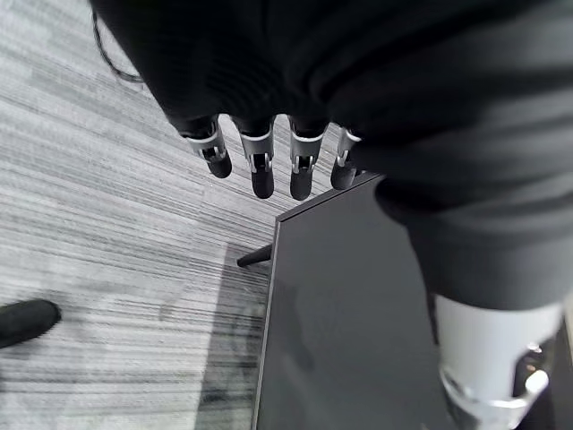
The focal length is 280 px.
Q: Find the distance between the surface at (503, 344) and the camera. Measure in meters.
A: 0.060 m
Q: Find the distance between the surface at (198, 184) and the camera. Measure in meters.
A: 0.697 m
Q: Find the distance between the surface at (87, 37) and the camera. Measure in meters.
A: 0.599 m
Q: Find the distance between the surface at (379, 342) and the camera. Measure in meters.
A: 0.300 m
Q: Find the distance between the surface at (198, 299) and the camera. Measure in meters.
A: 0.660 m
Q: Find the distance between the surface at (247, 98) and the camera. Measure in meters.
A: 0.074 m
